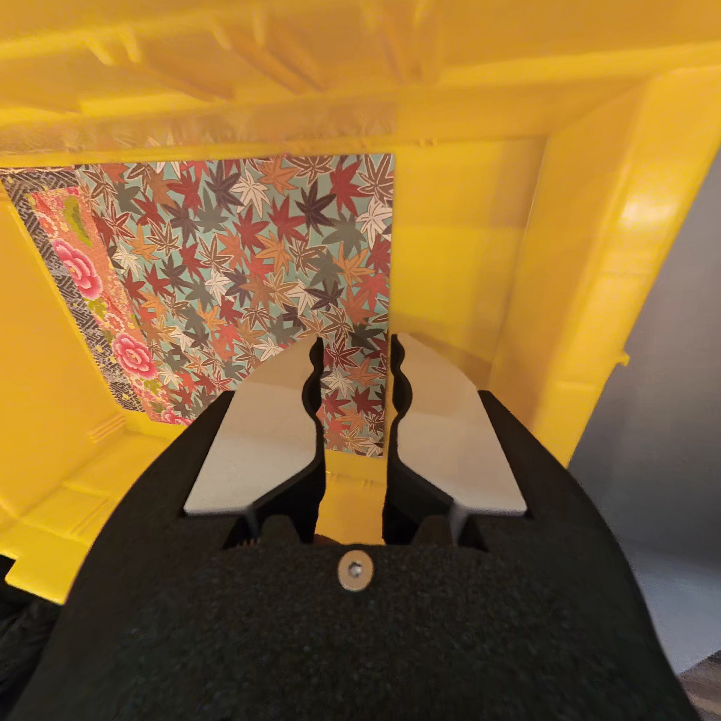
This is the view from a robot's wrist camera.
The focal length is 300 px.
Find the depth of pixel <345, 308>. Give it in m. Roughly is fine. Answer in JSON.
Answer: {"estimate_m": 0.14}
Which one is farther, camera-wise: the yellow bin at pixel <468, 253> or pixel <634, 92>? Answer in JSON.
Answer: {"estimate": "yellow bin at pixel <468, 253>"}
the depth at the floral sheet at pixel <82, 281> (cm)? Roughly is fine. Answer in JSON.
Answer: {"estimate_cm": 18}
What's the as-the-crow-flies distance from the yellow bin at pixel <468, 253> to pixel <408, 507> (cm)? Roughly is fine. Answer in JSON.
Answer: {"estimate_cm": 9}
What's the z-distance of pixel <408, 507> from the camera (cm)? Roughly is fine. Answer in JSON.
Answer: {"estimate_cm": 7}
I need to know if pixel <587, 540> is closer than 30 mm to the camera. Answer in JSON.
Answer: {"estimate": false}
